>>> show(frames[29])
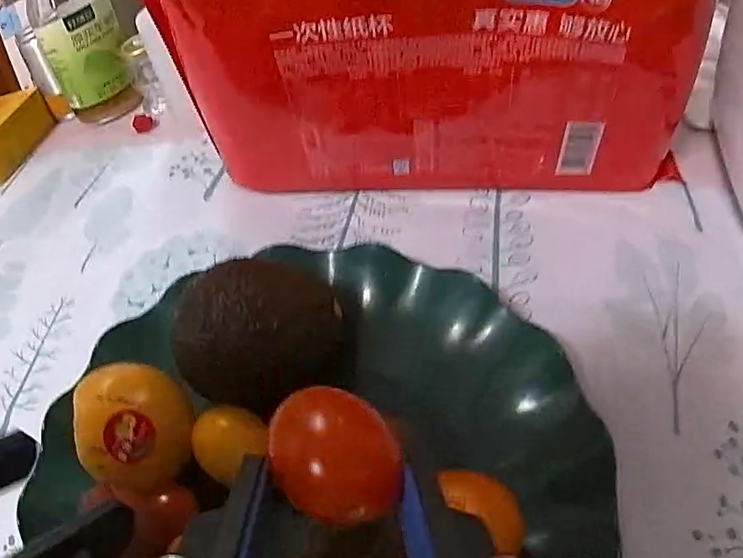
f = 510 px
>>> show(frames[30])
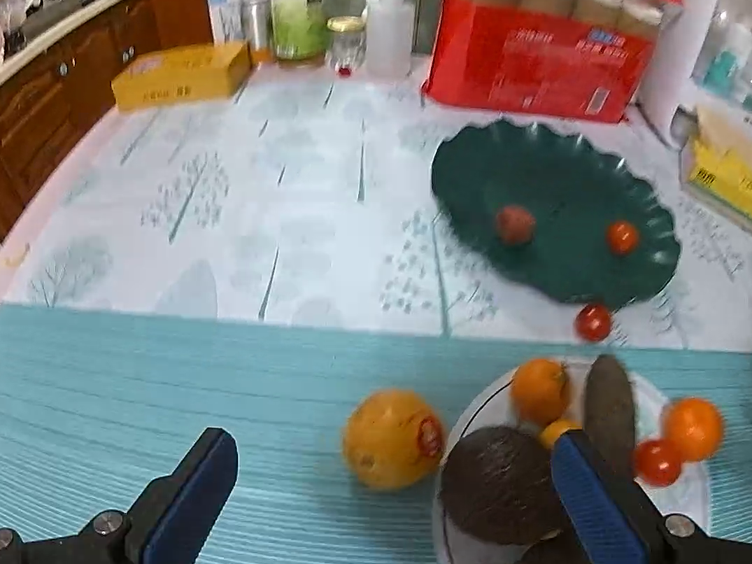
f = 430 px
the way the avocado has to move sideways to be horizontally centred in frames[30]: left.
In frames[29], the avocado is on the left.
